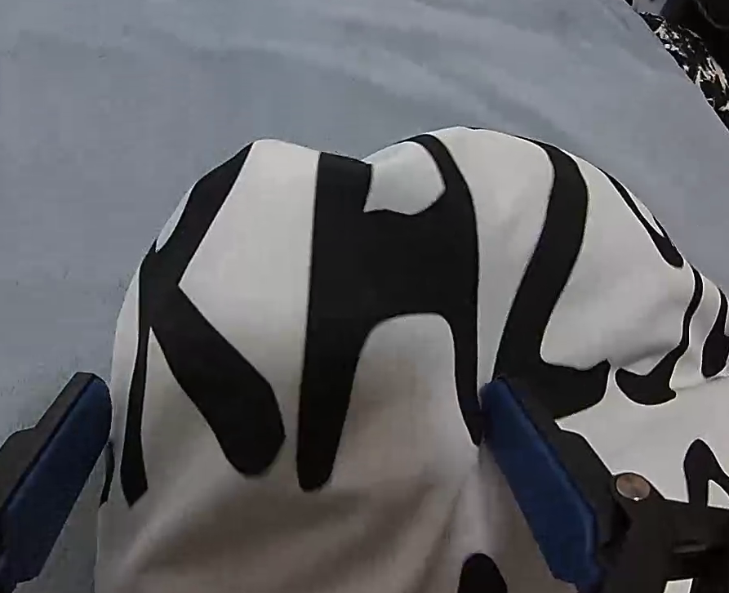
Determine the distance from pixel (201, 586) to the blue bed cover at (130, 59). (Unit: cm) Round it.
Answer: 20 centimetres
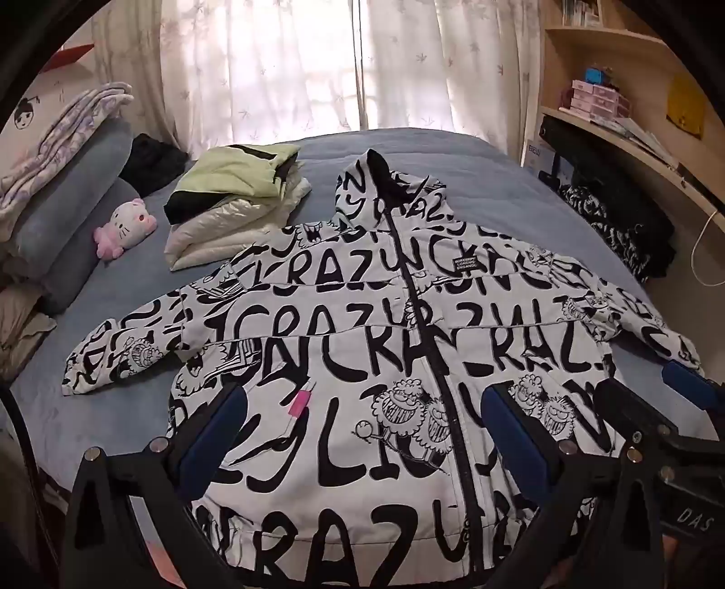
Determine the distance from the black-and-white printed jacket at (362, 326) to the blue bed at (476, 154). (Unit: cm) Round it.
Answer: 92 centimetres
